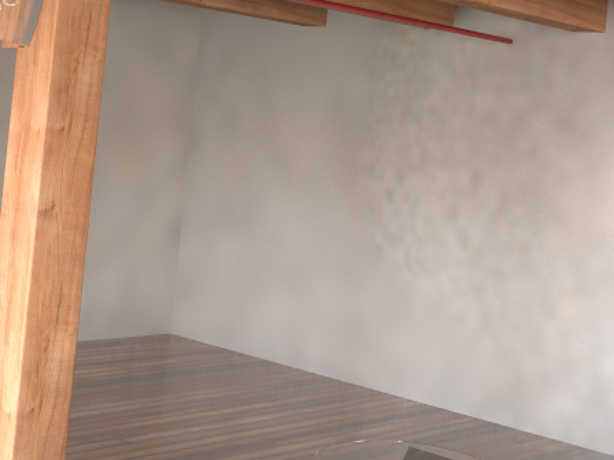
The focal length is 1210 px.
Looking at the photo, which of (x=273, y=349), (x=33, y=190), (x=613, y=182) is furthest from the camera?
(x=273, y=349)

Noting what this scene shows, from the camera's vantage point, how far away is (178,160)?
12.3 metres

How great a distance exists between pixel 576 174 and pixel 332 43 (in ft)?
9.37

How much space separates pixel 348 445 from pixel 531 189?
4770 millimetres

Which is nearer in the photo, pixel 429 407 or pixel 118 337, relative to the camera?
pixel 429 407

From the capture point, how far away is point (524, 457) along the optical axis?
875cm

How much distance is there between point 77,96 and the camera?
224 inches

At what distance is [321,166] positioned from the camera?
36.3ft

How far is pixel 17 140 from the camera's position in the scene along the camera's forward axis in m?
5.76

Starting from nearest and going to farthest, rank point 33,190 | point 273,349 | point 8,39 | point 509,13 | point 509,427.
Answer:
point 8,39, point 33,190, point 509,13, point 509,427, point 273,349

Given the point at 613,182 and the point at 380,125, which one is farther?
the point at 380,125

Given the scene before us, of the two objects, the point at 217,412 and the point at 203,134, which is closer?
the point at 217,412

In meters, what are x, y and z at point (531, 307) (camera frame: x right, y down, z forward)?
(1.75, 0.60, 9.49)

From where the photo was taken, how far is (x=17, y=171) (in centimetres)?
575

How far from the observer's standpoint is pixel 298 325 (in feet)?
36.9

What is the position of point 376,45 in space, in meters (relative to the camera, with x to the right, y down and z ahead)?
(0.61, -1.62, 10.59)

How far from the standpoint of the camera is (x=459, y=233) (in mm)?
9968

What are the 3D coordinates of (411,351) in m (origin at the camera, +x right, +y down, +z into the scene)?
(0.89, 1.01, 10.33)

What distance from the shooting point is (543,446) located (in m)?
9.10

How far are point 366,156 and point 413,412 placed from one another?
7.44 ft

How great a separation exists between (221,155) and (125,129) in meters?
0.96

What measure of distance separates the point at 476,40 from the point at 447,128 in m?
0.77

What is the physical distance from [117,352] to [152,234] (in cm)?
135
